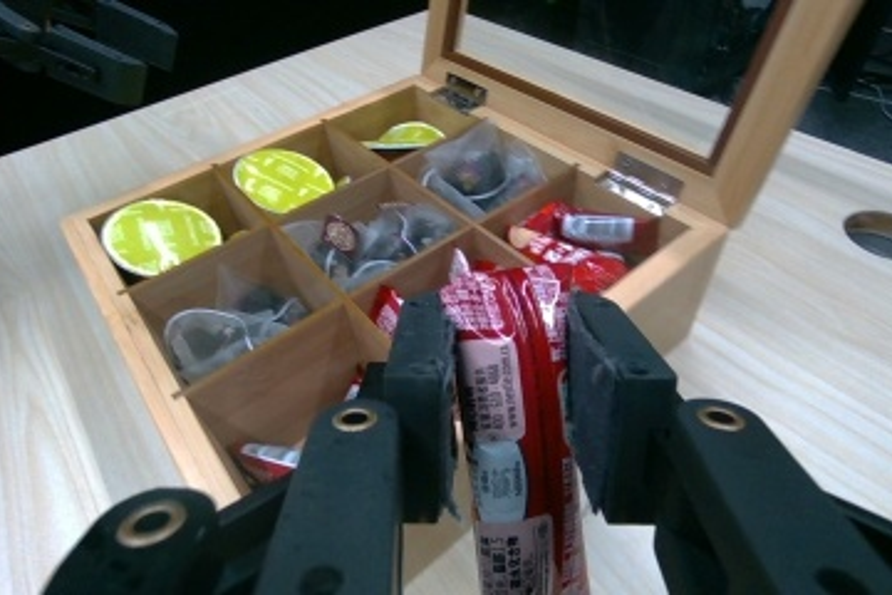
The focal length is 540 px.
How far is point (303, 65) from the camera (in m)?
0.568
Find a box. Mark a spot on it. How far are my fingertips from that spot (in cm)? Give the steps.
Where the fingertips would meet: at (500, 328), depth ≈ 11.2 cm
Box: at (496, 75), depth ≈ 31.8 cm
Forward = object depth - fingertip depth = 31.8 - 11.2 = 20.6 cm
Right of the fingertips ≈ 1.5 cm
Down from the fingertips ≈ -13.8 cm
Straight-line distance = sqrt(forward^2 + right^2 + down^2) = sqrt(20.6^2 + 1.5^2 + (-13.8)^2) = 24.8 cm
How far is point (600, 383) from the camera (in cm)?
7.6
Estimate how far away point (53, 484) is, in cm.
24.9
